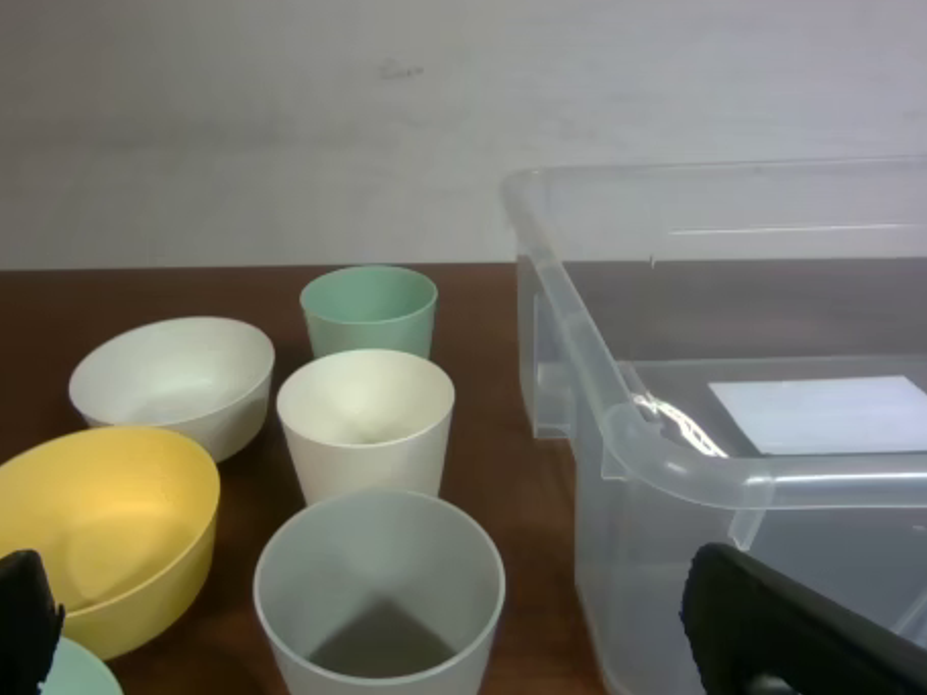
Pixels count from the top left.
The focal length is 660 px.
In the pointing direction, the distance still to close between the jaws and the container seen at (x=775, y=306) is 12.7 inches.
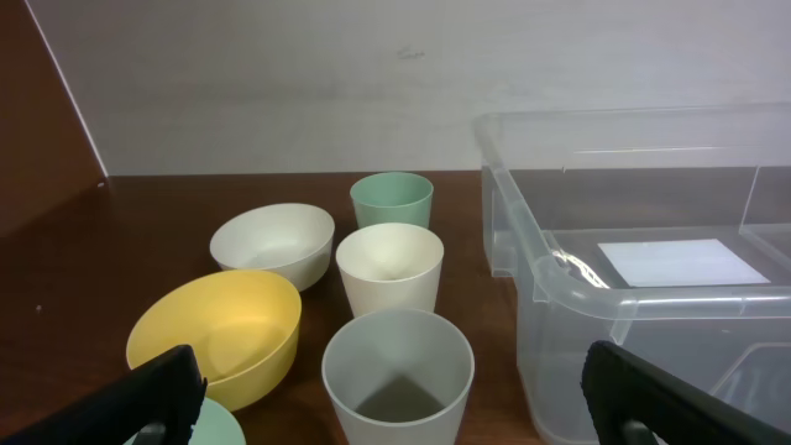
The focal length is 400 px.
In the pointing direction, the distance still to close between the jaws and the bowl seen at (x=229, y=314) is 7.9 inches.
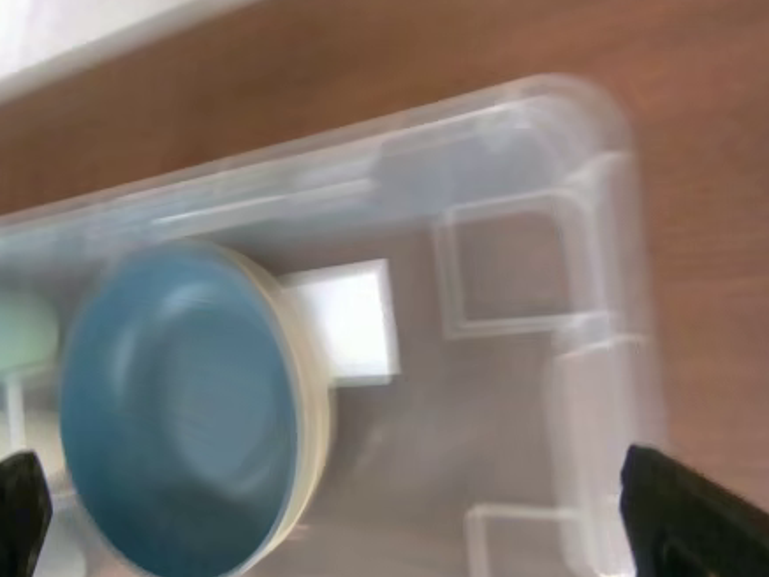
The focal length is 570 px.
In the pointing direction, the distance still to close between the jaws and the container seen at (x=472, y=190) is 10.0 inches.
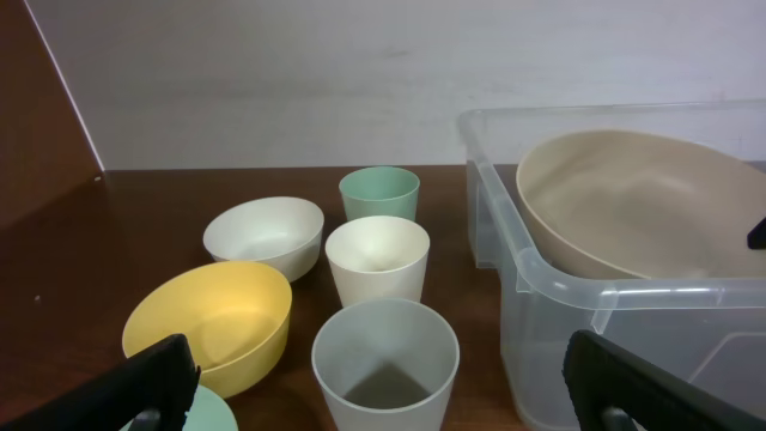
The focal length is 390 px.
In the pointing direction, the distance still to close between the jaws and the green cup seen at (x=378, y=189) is 12.2 inches.
